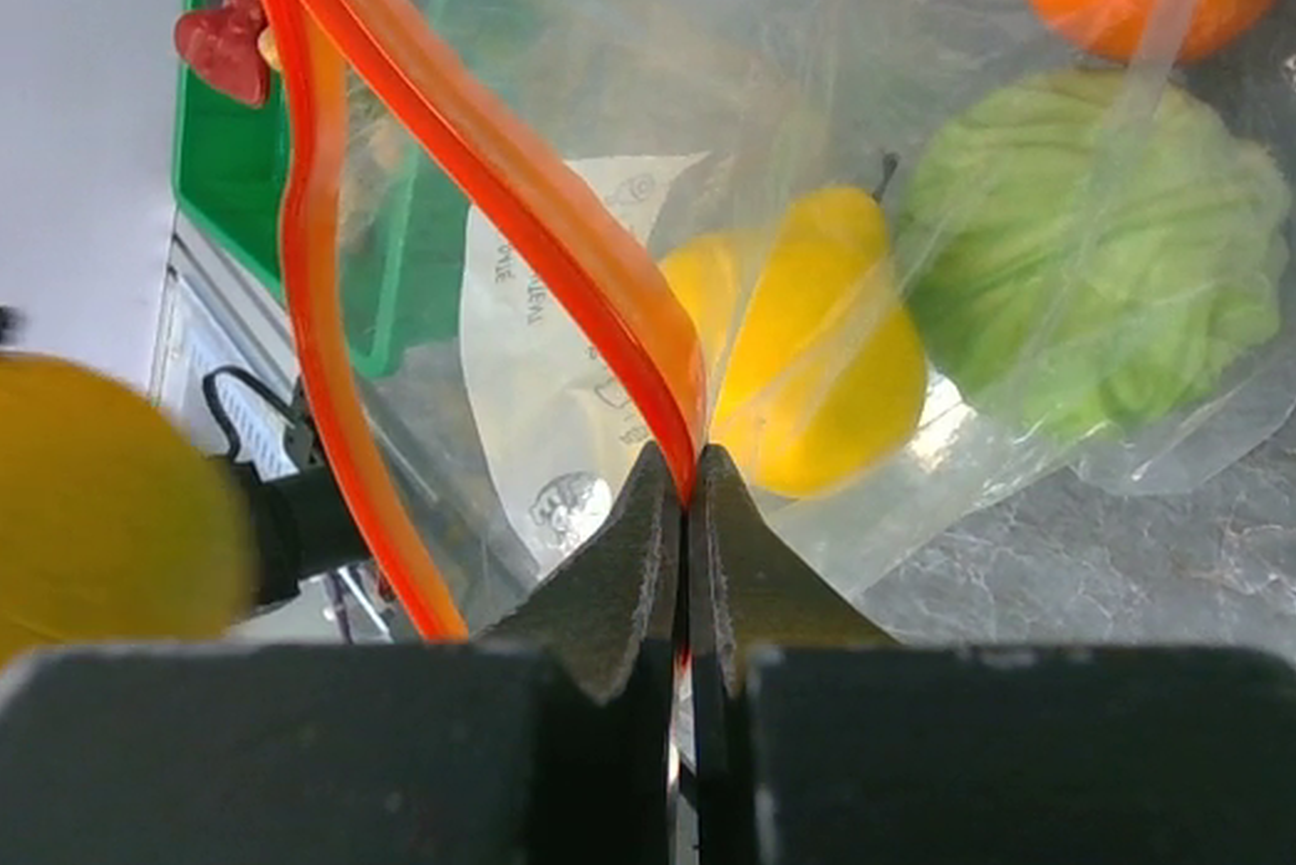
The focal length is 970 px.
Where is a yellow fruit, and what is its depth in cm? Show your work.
Position in the image: (823, 365)
Edge pixels: (769, 234), (843, 481)
Size in the image = √((843 − 769)² + (481 − 234)²) = 258 px
Real size ≈ 6.7 cm
Distance = focal length × real size / size in the image = 970 × 6.7 / 258 = 25.2 cm
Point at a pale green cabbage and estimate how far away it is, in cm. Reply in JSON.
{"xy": [1089, 254], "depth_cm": 22.8}
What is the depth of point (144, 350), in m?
0.80
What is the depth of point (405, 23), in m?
0.12
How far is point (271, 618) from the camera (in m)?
0.73
